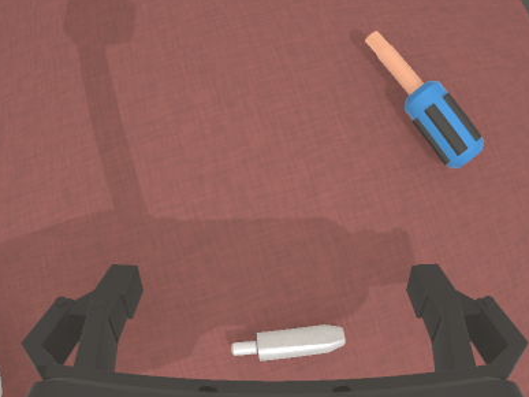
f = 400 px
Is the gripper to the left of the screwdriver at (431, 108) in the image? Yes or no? yes
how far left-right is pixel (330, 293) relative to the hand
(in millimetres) 24 mm right
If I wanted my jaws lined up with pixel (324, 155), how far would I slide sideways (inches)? 0.9 in right
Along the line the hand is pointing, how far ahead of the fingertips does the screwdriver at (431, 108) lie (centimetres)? 4.3 cm
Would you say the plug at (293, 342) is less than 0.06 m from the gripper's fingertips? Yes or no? yes
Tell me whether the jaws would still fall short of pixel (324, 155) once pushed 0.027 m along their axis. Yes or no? yes
